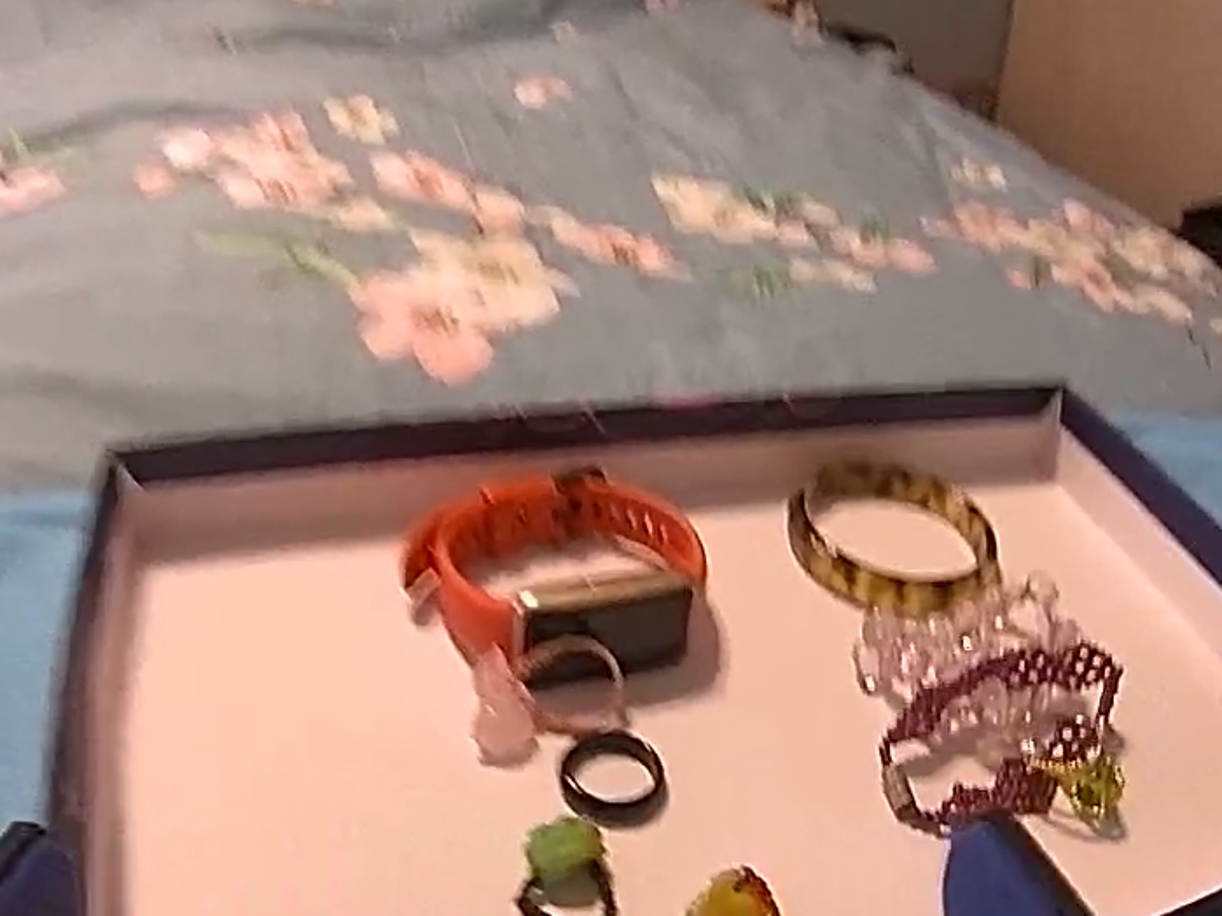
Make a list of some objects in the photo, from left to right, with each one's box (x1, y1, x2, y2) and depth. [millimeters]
- orange smartwatch: [400, 468, 708, 678]; 241 mm
- yellow black bracelet: [787, 460, 1000, 619]; 274 mm
- clear beaded bracelet: [855, 573, 1086, 704]; 243 mm

